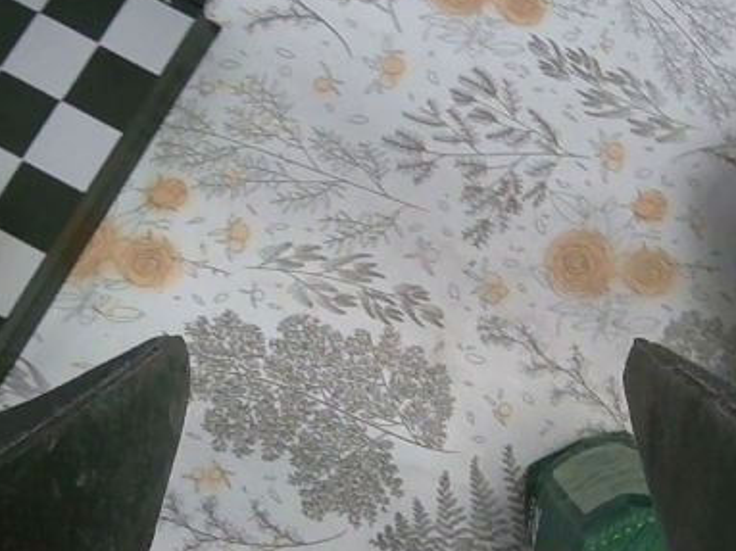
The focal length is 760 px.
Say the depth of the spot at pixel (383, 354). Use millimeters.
412 millimeters from the camera.

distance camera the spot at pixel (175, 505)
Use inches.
About 15.7 inches.

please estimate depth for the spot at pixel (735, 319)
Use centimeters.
42.0 centimeters, roughly.

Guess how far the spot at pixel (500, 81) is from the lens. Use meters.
Roughly 0.438 meters.

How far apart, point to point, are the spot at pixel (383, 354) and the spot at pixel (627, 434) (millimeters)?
Estimated: 140 millimeters.

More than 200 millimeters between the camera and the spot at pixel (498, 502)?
yes

